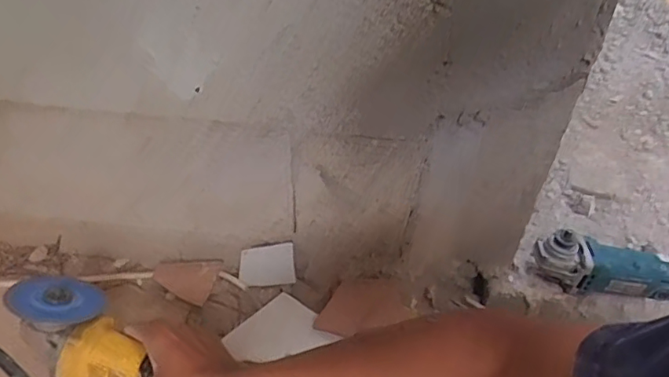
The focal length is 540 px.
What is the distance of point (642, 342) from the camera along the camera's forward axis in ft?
0.97

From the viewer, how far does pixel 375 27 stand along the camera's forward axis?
56.8 cm

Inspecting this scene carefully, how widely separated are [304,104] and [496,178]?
25.6 cm

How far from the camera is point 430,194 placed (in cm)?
69.6

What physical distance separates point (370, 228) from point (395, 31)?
0.28 meters

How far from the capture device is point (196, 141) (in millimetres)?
685

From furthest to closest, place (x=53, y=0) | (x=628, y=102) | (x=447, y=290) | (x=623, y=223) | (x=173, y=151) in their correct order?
(x=628, y=102)
(x=623, y=223)
(x=447, y=290)
(x=173, y=151)
(x=53, y=0)

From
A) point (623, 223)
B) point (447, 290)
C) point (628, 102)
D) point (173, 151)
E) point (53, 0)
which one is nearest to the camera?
point (53, 0)

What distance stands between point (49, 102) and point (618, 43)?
1548 millimetres

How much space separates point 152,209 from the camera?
769 millimetres

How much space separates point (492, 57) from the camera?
0.57 meters

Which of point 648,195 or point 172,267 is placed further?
point 648,195

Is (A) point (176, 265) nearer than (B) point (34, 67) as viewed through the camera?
No

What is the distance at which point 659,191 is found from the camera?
1.08m

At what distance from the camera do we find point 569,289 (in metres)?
0.76

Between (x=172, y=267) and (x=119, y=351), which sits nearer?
(x=119, y=351)

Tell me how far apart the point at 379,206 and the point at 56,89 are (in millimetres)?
425

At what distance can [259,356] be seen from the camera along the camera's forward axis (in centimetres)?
72.5

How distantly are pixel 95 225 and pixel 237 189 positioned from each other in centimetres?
24.2

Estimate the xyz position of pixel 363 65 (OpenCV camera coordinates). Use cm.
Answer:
(3.1, -13.5, 59.2)

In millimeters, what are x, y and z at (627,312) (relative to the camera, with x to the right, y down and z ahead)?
(418, 176, 771)

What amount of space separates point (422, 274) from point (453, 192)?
0.14m

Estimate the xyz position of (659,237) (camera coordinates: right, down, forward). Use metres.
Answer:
(0.588, 0.089, 0.979)
